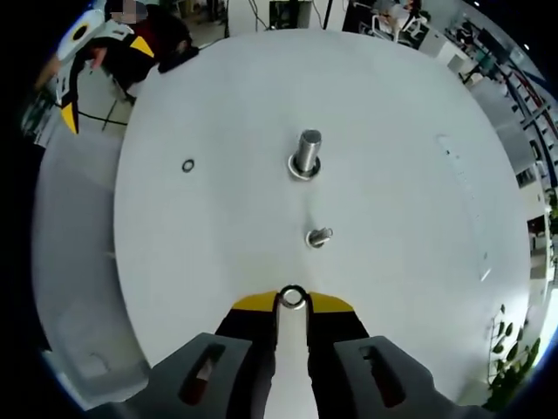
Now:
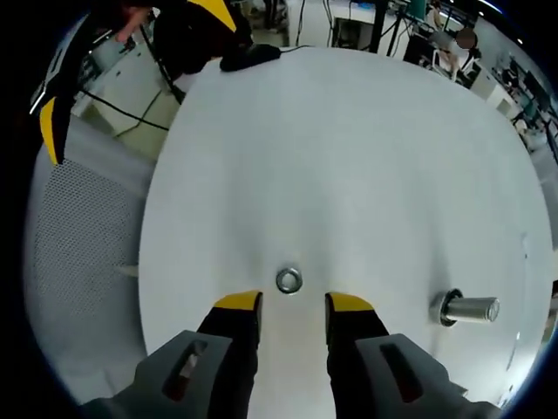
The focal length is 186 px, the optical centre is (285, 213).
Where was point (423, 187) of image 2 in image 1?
[278, 103]
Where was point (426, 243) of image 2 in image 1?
[278, 131]
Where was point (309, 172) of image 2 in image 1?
[202, 115]
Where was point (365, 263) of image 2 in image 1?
[231, 147]
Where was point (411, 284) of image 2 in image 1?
[266, 154]
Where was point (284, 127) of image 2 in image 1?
[192, 97]
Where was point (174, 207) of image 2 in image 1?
[135, 154]
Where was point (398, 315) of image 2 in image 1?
[259, 174]
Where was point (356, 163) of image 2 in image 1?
[229, 103]
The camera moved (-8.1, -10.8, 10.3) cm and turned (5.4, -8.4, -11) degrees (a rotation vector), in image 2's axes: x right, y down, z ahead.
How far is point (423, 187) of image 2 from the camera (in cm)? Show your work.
Match in image 1: (278, 103)
Lens distortion: too large to triangulate
Estimated depth ~ 14.5 cm
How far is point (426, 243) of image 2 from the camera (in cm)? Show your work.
Match in image 1: (278, 131)
Lens distortion: too large to triangulate
Estimated depth ~ 12.8 cm
